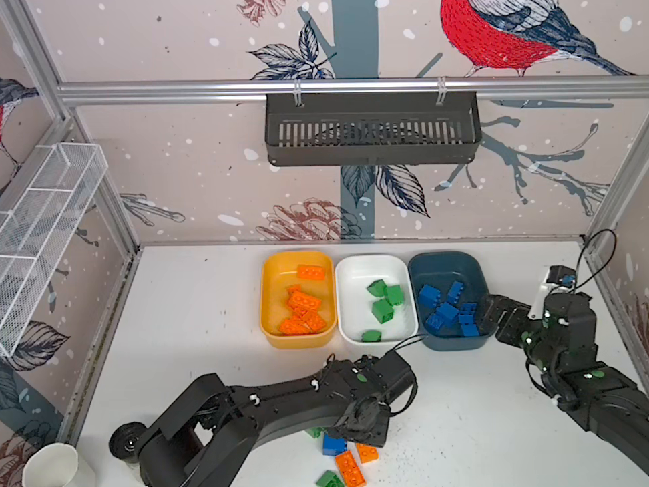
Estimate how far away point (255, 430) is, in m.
0.486
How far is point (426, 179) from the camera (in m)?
1.152
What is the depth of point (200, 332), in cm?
107.1
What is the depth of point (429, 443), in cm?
90.0
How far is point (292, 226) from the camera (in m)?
1.248
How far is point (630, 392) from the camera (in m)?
0.592
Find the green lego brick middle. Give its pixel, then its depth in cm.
(395, 293), 108.7 cm
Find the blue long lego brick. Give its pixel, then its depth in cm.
(456, 289), 109.9 cm
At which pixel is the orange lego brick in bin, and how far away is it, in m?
(305, 271), 1.159 m
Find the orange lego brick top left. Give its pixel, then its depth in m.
(295, 325), 1.055 m
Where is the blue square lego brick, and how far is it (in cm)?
(429, 296), 108.8 cm
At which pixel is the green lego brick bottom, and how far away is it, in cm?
(328, 479), 83.9 cm
